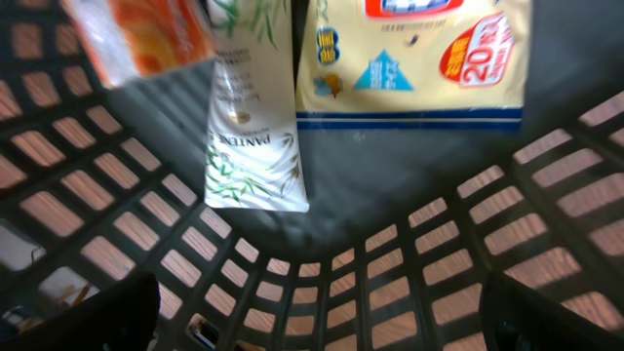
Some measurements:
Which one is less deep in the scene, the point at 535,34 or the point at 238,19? The point at 238,19
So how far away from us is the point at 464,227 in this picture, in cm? 17.7 cm
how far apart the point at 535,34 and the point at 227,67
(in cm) 16.5 cm
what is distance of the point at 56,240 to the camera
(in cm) 16.0 cm
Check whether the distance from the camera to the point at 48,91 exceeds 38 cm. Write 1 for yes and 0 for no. 0
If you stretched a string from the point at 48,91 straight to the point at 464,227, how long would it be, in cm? 25.4 cm
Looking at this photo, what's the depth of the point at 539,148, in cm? 17.5 cm
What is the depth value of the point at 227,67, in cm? 15.7 cm
